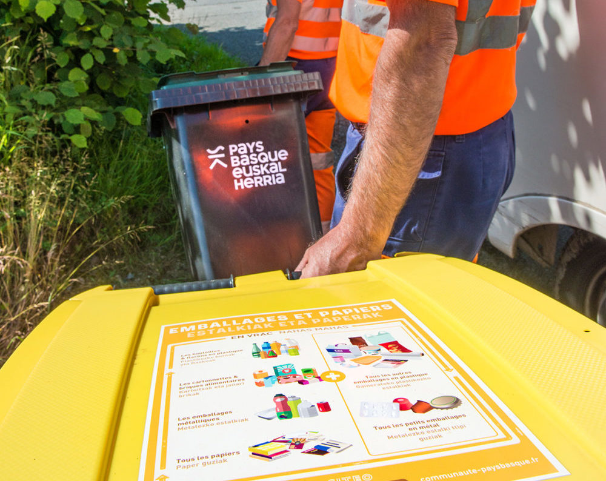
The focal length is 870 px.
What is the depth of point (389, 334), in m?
1.587
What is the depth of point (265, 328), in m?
1.614
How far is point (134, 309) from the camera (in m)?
1.664
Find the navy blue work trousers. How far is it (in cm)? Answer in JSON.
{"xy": [445, 191], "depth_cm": 213.4}
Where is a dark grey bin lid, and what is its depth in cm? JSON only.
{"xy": [227, 88], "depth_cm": 226.4}
